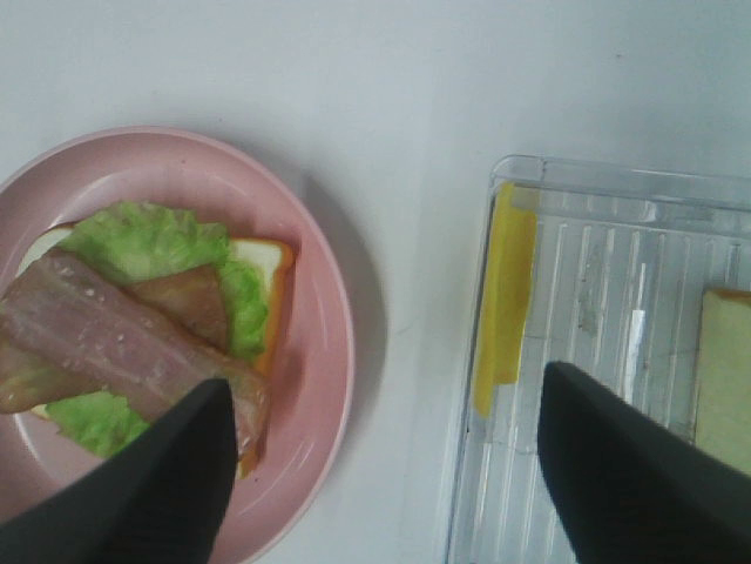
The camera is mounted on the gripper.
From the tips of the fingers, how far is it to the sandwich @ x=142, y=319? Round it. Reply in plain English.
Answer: I'd put it at 18 cm.
